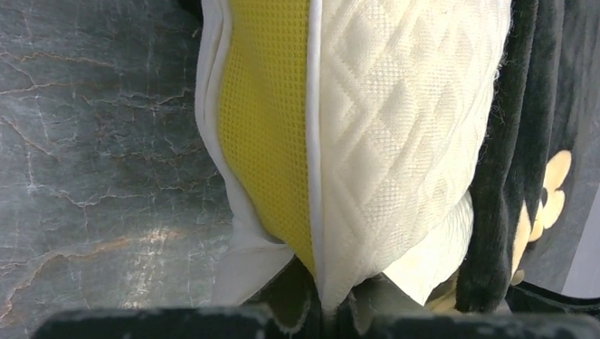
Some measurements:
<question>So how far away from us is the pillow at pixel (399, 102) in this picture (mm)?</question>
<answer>95 mm.</answer>
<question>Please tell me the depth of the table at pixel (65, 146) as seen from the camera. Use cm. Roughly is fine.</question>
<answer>23 cm.</answer>
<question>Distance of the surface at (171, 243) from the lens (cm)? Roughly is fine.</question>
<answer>28 cm.</answer>
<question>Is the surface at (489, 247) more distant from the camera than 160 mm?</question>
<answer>Yes.</answer>
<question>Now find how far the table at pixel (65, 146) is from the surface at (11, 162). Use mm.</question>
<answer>25 mm.</answer>
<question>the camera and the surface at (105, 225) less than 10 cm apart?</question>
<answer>No.</answer>
